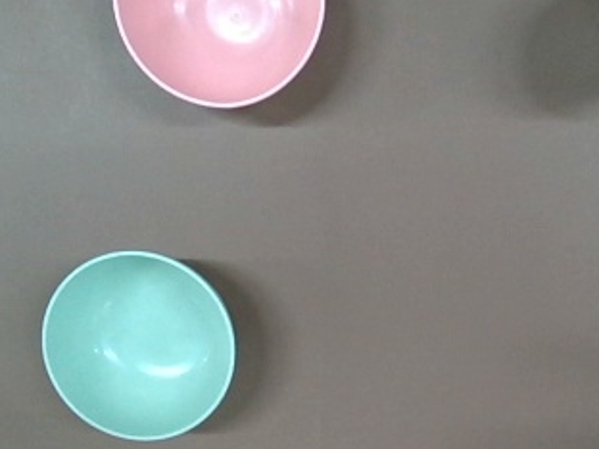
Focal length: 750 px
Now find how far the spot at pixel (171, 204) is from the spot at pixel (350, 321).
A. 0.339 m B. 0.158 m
B
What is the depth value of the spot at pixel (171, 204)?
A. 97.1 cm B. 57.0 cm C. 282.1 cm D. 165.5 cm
B
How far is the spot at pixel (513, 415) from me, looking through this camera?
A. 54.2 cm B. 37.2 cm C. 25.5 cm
A
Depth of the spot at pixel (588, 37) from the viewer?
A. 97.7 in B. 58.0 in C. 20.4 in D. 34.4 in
C
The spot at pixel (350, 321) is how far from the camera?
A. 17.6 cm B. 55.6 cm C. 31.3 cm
B
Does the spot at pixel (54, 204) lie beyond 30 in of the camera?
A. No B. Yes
A
